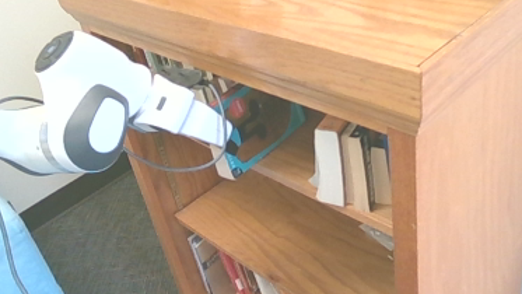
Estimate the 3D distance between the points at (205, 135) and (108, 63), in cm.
16.0
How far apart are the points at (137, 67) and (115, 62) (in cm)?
4.5
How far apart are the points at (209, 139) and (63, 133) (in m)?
0.195
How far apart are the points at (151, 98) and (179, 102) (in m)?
0.042
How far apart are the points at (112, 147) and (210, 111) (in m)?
0.145
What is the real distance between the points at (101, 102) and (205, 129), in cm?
14.8
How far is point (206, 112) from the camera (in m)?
0.758
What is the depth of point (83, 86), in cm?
67.5
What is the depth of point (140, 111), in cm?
74.7
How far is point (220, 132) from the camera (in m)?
0.775
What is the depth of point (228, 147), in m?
0.901
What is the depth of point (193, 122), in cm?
75.2
